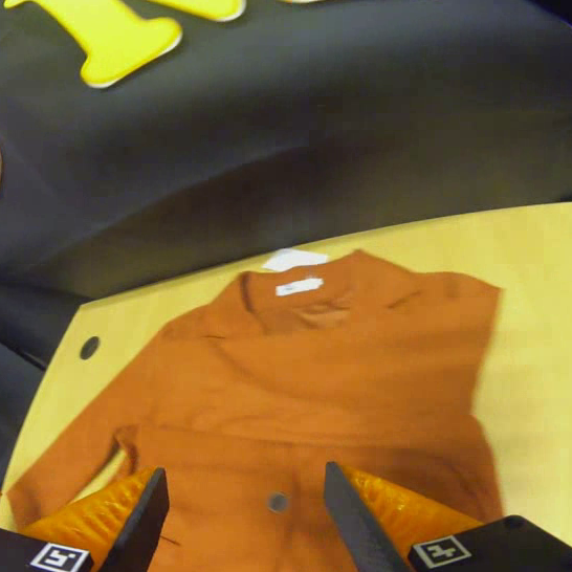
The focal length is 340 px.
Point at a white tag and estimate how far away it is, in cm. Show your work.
Location: (290, 258)
Edges: (264, 264), (316, 253)
Span in pixels = √((316 − 264)² + (264 − 253)²) = 53 px
Real span ≈ 8.1 cm
Distance = focal length × real span ÷ span in pixels = 340 × 8.1 ÷ 53 = 52.0 cm
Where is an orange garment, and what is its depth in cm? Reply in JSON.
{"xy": [295, 381], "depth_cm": 32.4}
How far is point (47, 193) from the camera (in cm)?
37.7
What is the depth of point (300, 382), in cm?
32.1
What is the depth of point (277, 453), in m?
0.298
